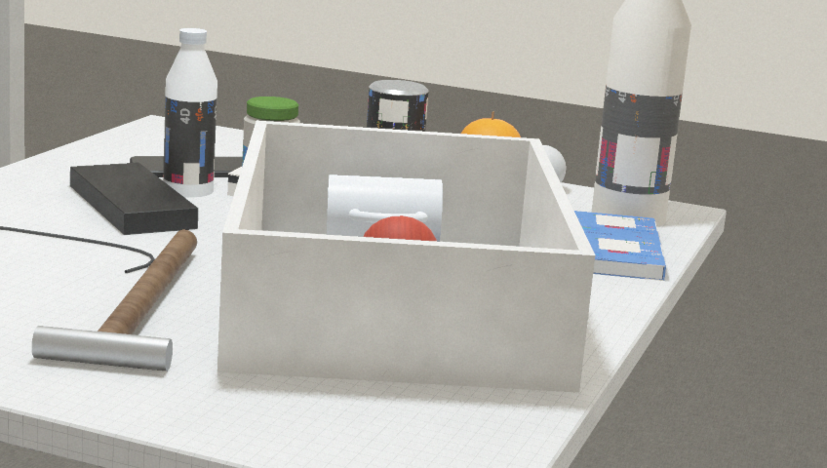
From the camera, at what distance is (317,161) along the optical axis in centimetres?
157.8

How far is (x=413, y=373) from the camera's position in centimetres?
123.4

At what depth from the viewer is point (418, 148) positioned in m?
1.58

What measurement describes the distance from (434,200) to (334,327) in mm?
300

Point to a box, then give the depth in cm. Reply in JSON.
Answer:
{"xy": [134, 198], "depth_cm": 160.2}

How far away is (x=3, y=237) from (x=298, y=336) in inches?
17.62

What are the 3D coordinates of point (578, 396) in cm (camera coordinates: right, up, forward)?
(13.7, -13.4, 123.6)

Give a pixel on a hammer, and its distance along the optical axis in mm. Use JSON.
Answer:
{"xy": [123, 321], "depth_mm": 1256}

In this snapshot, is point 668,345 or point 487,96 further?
point 487,96

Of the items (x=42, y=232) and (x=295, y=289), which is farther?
(x=42, y=232)

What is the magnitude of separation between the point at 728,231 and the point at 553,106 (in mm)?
1691

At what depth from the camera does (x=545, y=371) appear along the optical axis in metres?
1.24

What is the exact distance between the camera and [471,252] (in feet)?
3.95

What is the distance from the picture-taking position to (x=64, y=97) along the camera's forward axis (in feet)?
18.32

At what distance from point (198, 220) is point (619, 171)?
0.48 meters

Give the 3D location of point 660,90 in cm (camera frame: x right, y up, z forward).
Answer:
(27.8, 16.2, 168.0)

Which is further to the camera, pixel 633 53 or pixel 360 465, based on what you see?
pixel 633 53

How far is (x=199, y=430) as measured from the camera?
1.12 m

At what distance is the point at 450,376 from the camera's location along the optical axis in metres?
1.24
